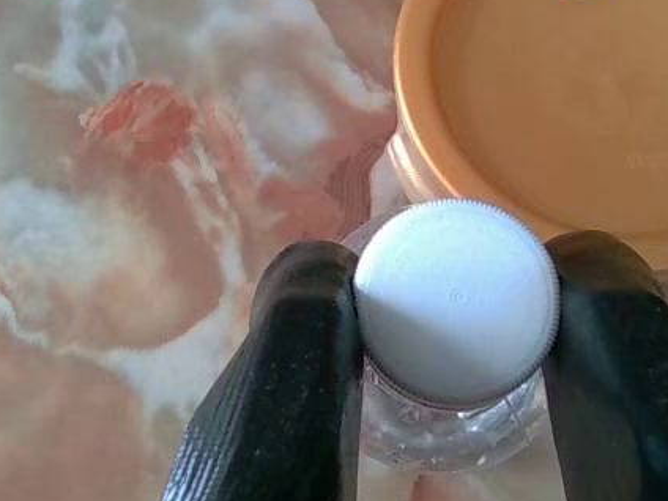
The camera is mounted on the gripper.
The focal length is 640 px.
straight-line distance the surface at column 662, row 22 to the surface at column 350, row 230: 12.3 cm
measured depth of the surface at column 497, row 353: 7.9 cm
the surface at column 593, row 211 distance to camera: 17.1 cm
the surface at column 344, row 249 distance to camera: 9.7 cm
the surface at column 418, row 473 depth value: 20.5 cm
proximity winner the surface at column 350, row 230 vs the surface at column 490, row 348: The surface at column 490, row 348
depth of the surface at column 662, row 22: 18.5 cm
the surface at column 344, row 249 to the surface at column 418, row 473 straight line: 13.3 cm
